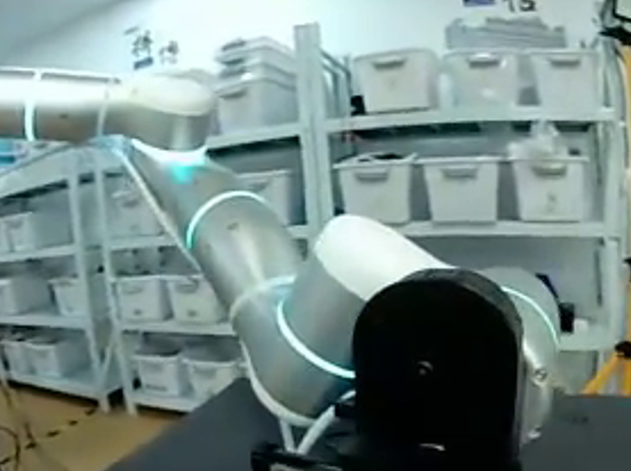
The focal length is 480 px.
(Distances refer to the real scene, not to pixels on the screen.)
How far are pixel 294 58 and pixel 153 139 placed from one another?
162.2cm

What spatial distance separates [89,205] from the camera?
235.8 cm

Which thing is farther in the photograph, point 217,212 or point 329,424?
point 217,212

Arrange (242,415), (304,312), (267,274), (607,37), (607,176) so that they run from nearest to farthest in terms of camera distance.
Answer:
(304,312)
(267,274)
(242,415)
(607,37)
(607,176)

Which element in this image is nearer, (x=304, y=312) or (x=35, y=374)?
(x=304, y=312)

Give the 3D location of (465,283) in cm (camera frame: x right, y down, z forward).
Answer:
(5.4, 1.6, 16.8)

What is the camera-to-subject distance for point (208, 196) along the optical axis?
507mm

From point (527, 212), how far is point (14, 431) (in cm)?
257.3

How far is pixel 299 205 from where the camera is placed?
1.95m

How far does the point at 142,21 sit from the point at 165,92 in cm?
261.8

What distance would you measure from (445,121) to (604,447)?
143.6 centimetres

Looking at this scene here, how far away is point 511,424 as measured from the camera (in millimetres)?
161

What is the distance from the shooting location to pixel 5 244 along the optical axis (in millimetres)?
2535

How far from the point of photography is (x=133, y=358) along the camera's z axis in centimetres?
224.3

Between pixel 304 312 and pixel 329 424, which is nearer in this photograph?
pixel 329 424

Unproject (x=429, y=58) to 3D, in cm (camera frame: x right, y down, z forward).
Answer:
(41.9, -67.4, 167.6)

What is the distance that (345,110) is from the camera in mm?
2187

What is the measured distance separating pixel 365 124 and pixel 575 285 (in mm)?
1168

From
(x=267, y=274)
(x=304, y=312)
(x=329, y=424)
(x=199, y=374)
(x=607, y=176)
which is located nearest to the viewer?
(x=329, y=424)

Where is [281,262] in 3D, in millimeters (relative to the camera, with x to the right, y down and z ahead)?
(-31, 25, 443)

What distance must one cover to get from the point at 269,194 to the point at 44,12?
2371 mm

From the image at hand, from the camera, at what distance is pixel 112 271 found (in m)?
2.23

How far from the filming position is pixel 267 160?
89.79 inches
